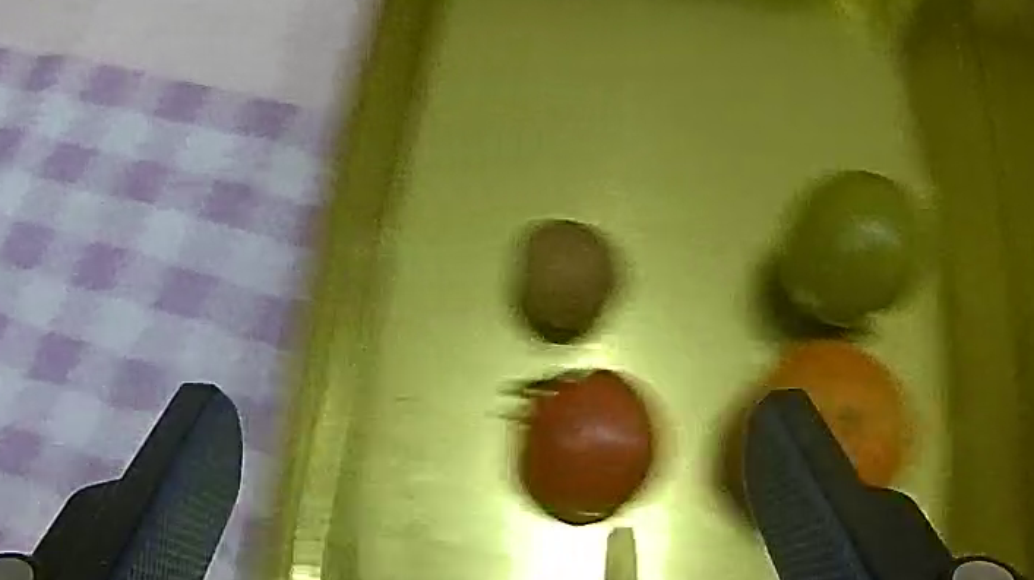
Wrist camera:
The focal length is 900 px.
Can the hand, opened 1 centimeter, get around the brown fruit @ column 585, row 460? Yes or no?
No.
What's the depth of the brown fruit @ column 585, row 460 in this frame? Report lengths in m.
0.170 meters.
